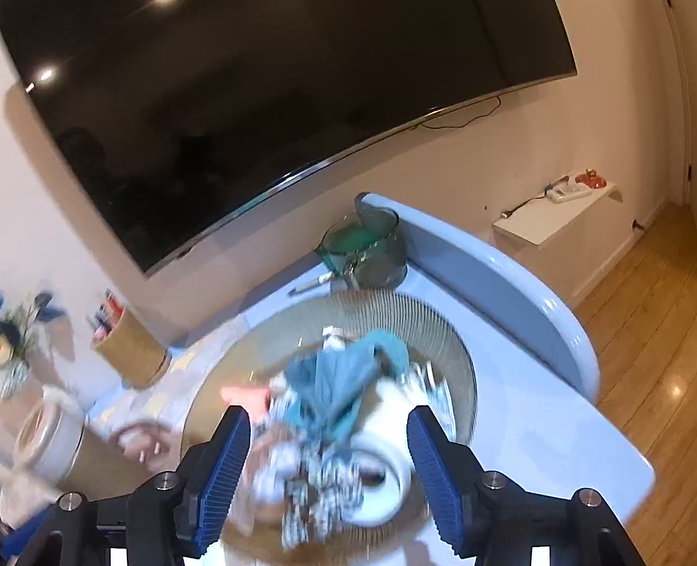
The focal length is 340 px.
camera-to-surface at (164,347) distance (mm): 527
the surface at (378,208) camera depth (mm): 483
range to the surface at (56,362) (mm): 465
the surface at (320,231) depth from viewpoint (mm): 608
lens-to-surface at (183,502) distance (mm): 61
